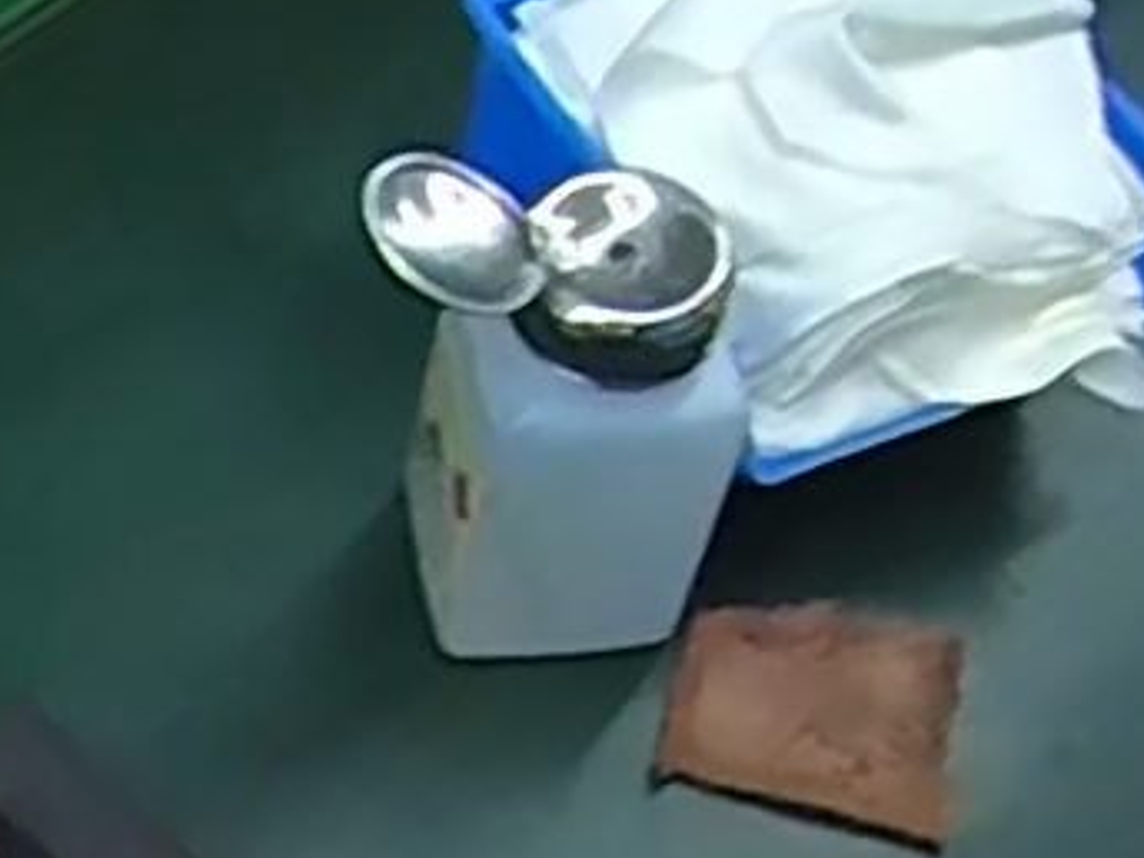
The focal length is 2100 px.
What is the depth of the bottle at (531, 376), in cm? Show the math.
Edges: (570, 177), (566, 657)
True span: about 9.2 cm
Span in the image = sqrt((570 - 566)^2 + (657 - 177)^2) = 480 px
Distance from the camera = focal length * true span / span in the image = 2100 * 9.2 / 480 = 40.2 cm
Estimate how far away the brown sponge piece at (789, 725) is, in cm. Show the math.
Edges: (669, 684), (950, 754)
True span: about 6.0 cm
Span in the image = sqrt((950 - 669)^2 + (754 - 684)^2) = 290 px
Distance from the camera = focal length * true span / span in the image = 2100 * 6.0 / 290 = 43.4 cm
